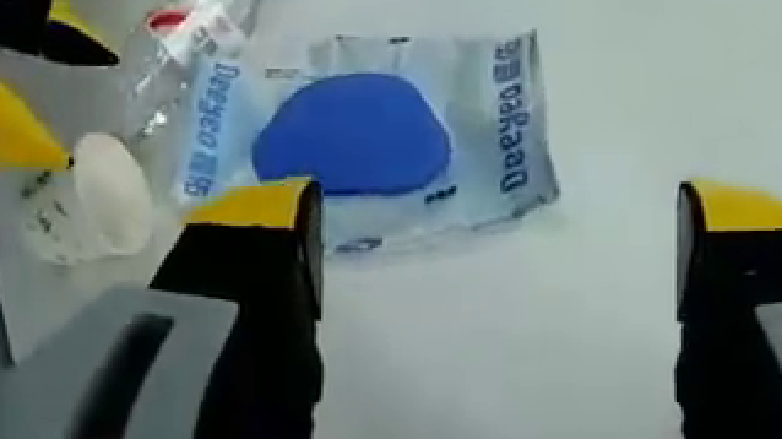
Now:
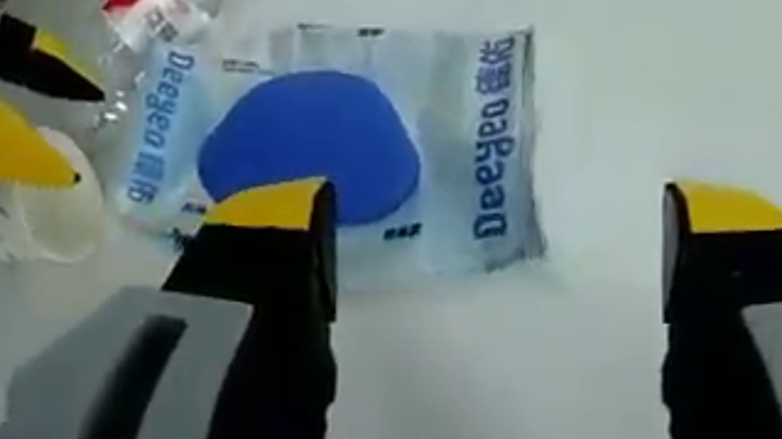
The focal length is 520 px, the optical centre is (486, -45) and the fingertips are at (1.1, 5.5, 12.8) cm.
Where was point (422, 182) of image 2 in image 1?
[454, 155]
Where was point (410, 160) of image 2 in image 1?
[441, 139]
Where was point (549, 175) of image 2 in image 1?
[556, 143]
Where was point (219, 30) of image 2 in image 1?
[257, 45]
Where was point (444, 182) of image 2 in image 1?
[473, 152]
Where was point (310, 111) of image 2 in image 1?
[351, 106]
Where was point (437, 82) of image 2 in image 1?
[460, 78]
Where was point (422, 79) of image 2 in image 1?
[447, 76]
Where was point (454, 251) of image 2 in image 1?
[486, 204]
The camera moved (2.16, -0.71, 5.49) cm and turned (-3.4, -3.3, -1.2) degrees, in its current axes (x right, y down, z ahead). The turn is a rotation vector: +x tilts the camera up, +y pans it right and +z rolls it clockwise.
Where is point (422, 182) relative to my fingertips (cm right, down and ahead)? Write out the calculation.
Same point in image 1: (454, 155)
Lens distortion: too large to triangulate
Depth by eye ~ 18.8 cm
Right of the camera ~ -2.5 cm
Down from the camera ~ 8.9 cm
From the fingertips = (right, down, depth) - fingertips = (-2.5, 8.9, 18.8) - (1.1, 5.5, 12.8) = (-3.6, 3.4, 6.0) cm
Would the fingertips close on that exact spot? no
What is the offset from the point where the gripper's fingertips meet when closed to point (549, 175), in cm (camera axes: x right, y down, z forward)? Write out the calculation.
Same point in image 1: (556, 143)
Lens distortion: large, but it has little effect on this depth
Corrected for the turn = (556, 143) rotated by (3.4, 3.3, 1.2) degrees = (581, 112)
Shift in y = 112 - 175 = -63 px
Pixels from centre = 112 - (-45) = 157 px
Depth = (focal length * move down - pixels from centre * move ahead) / shift = (520 * (-0.71) - 157 * 5.49) / (-63) = (-369.2 - 861.93) / (-63) = -1231.13 / (-63) = 19.5 cm
Right of the camera ~ 2.5 cm
Down from the camera ~ 8.9 cm
From the fingertips = (right, down, depth) - fingertips = (2.5, 8.9, 19.5) - (1.1, 5.5, 12.8) = (1.4, 3.4, 6.7) cm
Would the fingertips close on that exact spot? no
